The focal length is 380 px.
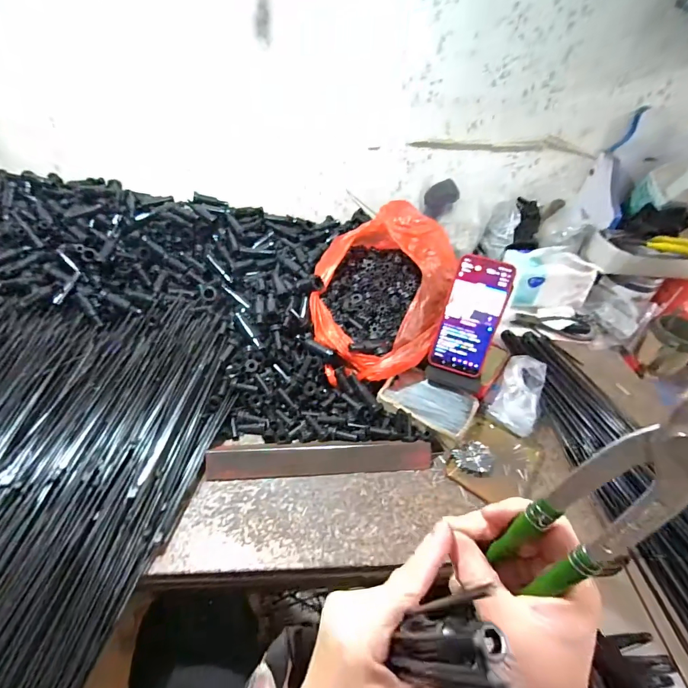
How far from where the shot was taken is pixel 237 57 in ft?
2.126

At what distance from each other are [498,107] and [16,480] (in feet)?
3.068

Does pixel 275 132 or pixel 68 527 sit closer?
pixel 68 527

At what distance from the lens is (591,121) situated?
2.455 feet

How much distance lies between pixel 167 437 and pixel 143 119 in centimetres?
58.2

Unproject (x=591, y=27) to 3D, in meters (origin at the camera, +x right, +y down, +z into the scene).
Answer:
(0.416, -0.531, 0.642)

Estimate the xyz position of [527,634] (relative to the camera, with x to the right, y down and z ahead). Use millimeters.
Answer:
(95, 151, 196)

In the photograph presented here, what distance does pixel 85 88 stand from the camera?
65.6 cm

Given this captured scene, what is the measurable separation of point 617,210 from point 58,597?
102.7 cm

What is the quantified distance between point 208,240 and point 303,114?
0.298 meters

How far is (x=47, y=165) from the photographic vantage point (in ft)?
2.357

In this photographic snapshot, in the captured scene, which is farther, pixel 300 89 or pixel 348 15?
pixel 300 89

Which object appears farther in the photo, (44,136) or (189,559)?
(44,136)

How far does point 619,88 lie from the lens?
71.0 centimetres

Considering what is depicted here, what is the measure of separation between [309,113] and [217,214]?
0.260 m

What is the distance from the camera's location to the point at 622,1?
24.34 inches

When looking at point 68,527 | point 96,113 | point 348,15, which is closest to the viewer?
point 68,527

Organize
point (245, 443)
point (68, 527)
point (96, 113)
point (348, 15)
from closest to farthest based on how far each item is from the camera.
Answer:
point (68, 527)
point (245, 443)
point (348, 15)
point (96, 113)

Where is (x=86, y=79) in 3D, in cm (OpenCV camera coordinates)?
(-43.8, -44.8, 64.9)

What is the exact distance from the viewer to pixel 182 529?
0.431m

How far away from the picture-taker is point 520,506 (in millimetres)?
211

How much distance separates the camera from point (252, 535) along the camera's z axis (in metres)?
0.431

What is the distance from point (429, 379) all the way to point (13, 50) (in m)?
0.841
